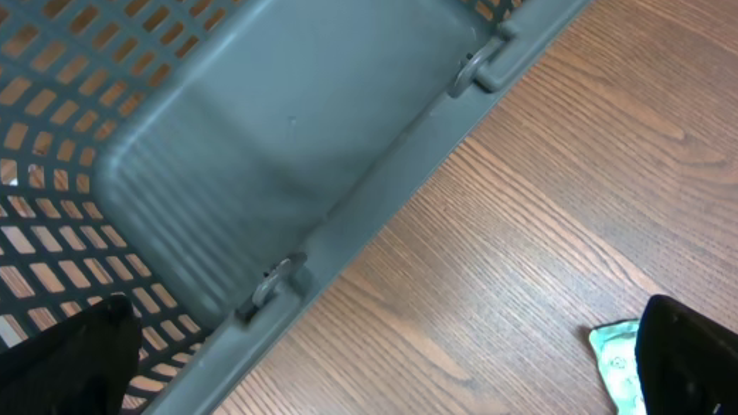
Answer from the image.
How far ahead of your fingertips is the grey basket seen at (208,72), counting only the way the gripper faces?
about 37.1 cm
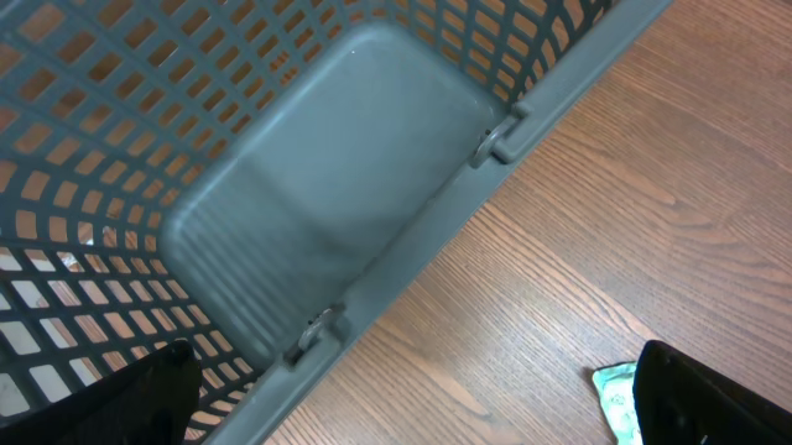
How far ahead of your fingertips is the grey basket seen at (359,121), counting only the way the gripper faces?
about 37.8 cm
